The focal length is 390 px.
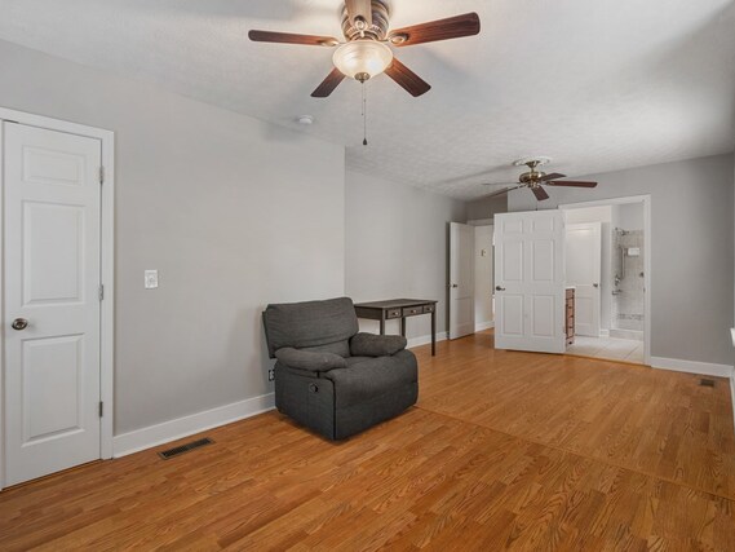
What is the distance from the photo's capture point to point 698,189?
4456 mm

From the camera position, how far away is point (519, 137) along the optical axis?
12.2 feet

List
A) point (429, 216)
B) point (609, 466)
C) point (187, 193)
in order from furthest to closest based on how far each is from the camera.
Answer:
point (429, 216)
point (187, 193)
point (609, 466)

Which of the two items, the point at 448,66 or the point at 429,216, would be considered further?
the point at 429,216

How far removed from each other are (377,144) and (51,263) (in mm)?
2916

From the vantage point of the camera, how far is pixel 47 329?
2313 millimetres

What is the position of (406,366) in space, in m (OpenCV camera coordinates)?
(0.32, 0.75, 3.22)

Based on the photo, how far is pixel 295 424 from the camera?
3.06m

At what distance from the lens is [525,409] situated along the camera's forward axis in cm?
337

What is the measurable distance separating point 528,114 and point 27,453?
4.17m

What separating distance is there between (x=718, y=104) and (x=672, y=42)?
4.16ft

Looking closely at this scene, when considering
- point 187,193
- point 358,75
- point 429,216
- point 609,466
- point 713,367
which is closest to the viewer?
point 358,75

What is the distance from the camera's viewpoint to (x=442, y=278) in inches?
262

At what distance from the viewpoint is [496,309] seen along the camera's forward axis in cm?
590

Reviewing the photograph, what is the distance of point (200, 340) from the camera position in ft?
9.72

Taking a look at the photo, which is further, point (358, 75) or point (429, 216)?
point (429, 216)

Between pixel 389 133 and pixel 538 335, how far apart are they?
12.0 feet

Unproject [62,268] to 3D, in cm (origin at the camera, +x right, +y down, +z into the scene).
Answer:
(-188, -5, 236)

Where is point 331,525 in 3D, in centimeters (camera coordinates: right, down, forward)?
(-17, 119, 185)

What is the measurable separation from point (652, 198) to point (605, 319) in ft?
9.59

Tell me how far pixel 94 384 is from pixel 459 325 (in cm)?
546

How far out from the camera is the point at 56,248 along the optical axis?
233 cm
